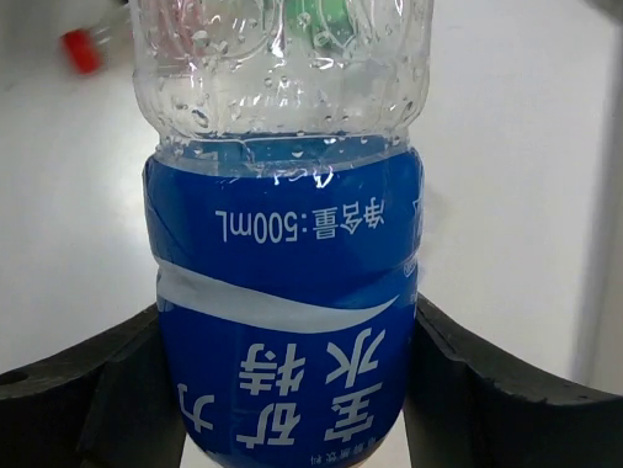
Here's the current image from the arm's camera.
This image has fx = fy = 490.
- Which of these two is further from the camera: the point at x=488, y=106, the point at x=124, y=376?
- That's the point at x=488, y=106.
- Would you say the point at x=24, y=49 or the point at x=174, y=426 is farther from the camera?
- That's the point at x=24, y=49.
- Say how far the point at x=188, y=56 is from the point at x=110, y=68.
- Around 13.0 inches.
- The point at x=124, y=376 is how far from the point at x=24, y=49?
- Approximately 14.4 inches.
